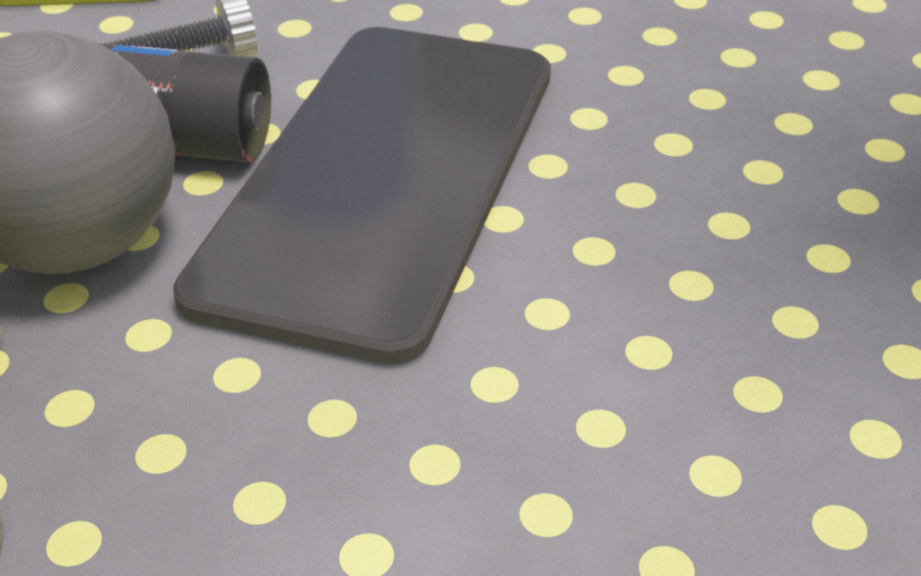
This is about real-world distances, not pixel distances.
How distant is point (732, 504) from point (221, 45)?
0.259 metres

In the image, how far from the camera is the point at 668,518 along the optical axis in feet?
0.901

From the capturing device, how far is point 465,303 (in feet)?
1.080

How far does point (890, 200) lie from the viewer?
14.22 inches

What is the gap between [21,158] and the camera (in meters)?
0.294

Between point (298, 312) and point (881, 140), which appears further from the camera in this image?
point (881, 140)

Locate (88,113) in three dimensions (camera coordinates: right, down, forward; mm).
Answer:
(-95, -45, 300)

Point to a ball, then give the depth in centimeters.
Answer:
[76,153], 29.8 centimeters

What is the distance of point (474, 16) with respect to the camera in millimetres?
446

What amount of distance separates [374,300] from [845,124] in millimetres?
178

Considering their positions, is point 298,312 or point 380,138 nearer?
point 298,312

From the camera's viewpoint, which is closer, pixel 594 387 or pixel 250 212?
pixel 594 387

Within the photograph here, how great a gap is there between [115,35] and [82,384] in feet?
0.587

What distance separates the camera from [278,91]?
409 mm

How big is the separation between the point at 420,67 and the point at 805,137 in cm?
13.1

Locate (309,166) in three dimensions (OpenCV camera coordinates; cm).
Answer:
(-4.7, -3.8, 36.3)

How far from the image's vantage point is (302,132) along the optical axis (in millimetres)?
377

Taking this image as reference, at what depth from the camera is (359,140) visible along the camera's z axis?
37.3 centimetres
